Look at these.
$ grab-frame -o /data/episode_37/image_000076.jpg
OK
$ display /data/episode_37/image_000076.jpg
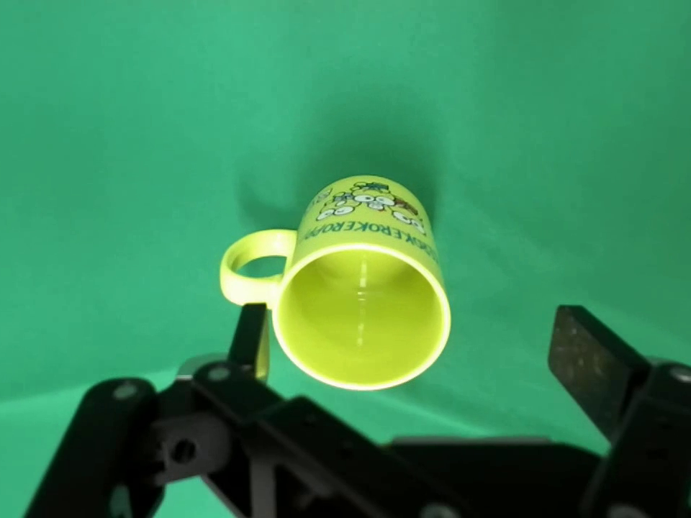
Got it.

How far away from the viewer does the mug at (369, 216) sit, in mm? Approx. 265mm.
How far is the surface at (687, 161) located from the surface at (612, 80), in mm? Approx. 66mm.
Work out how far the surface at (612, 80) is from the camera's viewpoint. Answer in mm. Approx. 288mm.
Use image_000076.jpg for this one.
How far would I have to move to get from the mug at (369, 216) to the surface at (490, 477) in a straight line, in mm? Approx. 186mm.
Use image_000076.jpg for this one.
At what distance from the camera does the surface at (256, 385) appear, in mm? Approx. 110mm.
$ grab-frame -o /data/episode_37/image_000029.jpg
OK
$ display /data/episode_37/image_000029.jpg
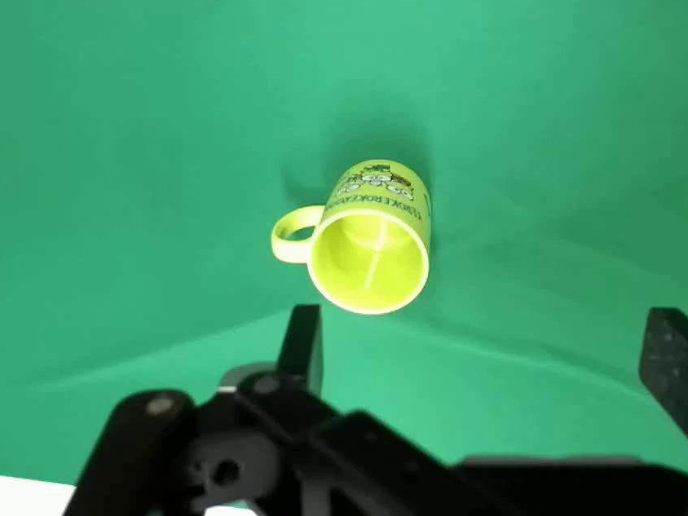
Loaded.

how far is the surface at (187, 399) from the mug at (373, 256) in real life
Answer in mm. Approx. 373mm.
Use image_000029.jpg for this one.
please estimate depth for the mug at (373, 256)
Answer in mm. Approx. 480mm.
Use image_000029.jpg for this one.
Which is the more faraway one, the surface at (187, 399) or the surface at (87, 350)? The surface at (87, 350).
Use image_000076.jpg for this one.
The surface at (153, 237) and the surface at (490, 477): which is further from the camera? The surface at (153, 237).
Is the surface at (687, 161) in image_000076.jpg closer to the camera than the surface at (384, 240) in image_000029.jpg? Yes.
